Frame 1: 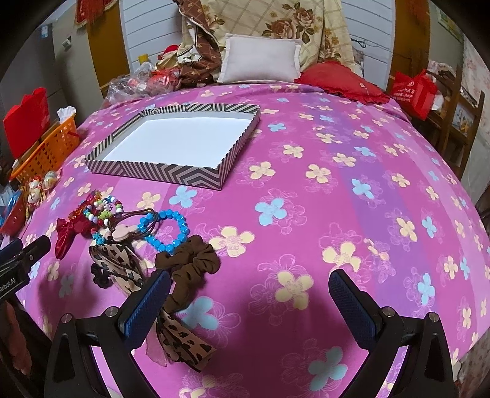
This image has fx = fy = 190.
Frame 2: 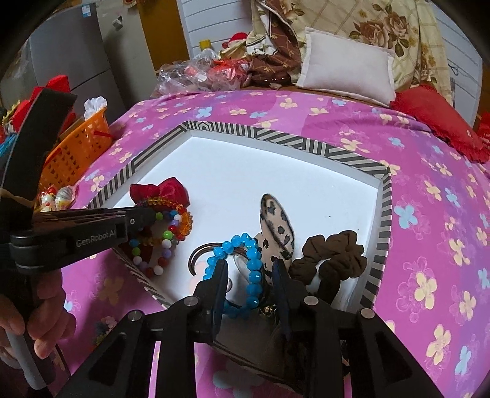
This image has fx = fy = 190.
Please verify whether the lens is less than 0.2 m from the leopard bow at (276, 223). yes
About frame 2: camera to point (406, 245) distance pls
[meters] 0.146
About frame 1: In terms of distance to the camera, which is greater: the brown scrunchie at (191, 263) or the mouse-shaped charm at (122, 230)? mouse-shaped charm
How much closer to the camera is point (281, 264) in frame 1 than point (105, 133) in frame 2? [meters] 0.200
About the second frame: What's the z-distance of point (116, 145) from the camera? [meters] 0.415
